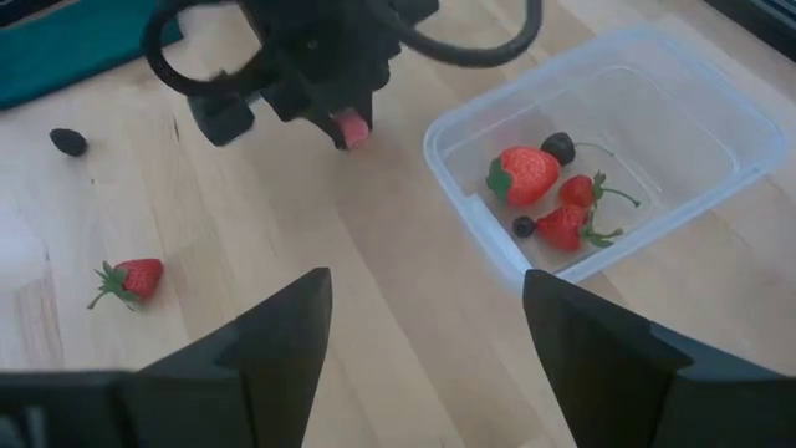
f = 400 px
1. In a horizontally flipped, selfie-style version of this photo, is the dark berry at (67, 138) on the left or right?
right
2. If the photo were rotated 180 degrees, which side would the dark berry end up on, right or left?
right
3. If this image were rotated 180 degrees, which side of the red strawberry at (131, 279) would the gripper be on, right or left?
left
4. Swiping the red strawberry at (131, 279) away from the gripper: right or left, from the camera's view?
left
